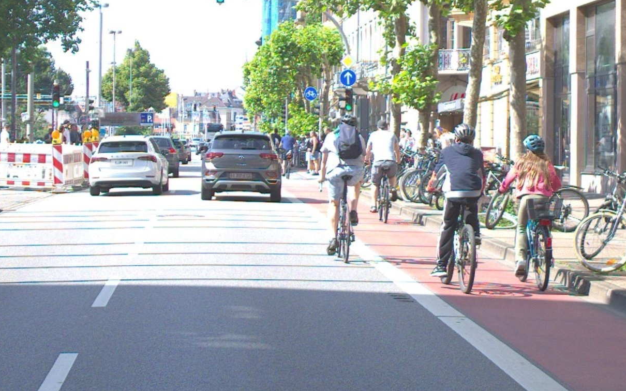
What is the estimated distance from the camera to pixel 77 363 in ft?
37.6

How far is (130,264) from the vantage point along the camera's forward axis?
65.2ft

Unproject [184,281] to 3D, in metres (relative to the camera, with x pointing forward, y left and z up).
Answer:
(17.56, 1.27, -0.85)

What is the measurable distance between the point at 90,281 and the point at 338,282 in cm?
247

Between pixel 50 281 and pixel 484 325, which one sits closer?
pixel 484 325

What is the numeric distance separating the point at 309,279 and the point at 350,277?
1.84ft

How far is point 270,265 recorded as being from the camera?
20.0 metres

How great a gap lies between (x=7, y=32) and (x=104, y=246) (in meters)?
55.2

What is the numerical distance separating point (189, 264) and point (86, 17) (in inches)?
2191

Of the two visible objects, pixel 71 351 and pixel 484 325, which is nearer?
pixel 71 351

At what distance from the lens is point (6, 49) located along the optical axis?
7705 cm

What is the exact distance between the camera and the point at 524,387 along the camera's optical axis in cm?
1079

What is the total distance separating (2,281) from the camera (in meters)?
17.6

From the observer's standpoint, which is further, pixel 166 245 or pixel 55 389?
pixel 166 245

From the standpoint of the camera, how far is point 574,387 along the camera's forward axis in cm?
1093

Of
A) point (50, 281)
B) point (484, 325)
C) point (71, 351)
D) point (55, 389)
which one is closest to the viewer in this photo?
point (55, 389)

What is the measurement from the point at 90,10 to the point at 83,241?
170 feet

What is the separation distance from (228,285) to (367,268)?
10.2 ft

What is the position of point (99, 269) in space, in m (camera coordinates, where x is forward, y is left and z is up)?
(19.07, 2.31, -0.79)

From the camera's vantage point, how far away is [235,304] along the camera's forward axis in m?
15.3

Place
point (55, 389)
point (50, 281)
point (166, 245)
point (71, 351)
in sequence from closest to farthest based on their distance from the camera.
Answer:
point (55, 389) < point (71, 351) < point (50, 281) < point (166, 245)

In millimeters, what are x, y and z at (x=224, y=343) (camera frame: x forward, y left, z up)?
(12496, 621, -1038)

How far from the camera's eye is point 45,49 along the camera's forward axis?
74573 mm
